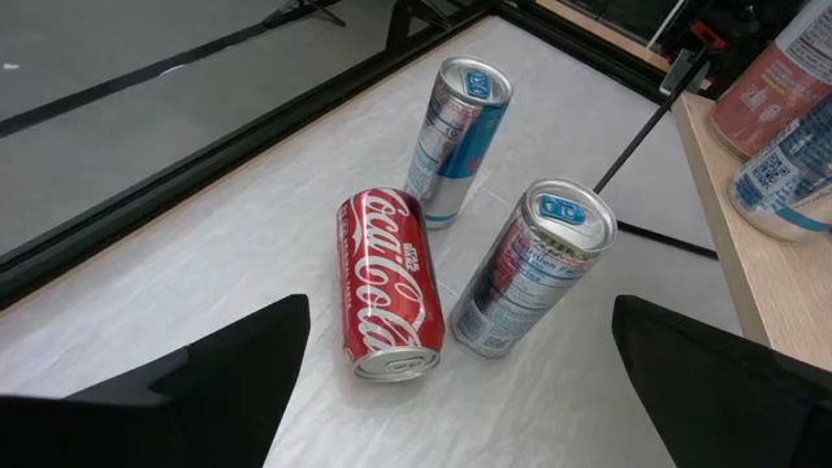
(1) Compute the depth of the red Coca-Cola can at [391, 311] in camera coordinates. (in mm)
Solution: 240mm
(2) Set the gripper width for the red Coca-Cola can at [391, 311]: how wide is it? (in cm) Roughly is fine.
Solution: 6cm
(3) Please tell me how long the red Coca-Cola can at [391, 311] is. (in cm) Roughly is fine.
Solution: 13cm
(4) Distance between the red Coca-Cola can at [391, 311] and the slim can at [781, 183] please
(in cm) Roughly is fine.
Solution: 21cm
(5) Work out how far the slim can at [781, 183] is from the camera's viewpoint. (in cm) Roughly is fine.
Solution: 21cm
